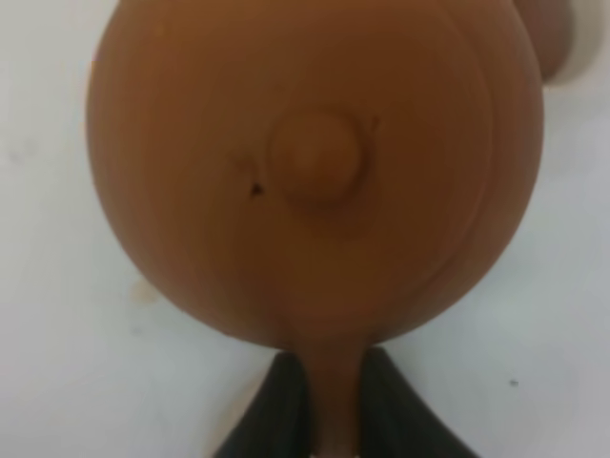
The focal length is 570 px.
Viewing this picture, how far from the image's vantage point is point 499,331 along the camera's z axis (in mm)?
297

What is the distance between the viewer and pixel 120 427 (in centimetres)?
24.8

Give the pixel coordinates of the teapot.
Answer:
(315,172)

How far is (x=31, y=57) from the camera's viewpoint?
0.215 metres

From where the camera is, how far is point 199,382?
0.255 metres

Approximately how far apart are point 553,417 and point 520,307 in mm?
69

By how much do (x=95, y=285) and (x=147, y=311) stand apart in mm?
23

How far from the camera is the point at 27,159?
0.720ft

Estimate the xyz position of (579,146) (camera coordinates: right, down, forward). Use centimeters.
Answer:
(13.9, -4.3, 29.2)

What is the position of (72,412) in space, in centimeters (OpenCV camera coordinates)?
(-9.5, 7.5, 24.1)

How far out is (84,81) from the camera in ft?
0.732

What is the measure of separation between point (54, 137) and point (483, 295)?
0.209 m

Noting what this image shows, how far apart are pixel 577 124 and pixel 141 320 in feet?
0.751

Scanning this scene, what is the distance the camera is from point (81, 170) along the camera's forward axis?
22.6cm

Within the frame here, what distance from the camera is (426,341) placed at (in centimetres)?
28.2

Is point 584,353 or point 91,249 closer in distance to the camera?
point 91,249

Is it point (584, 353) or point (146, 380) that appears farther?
point (584, 353)
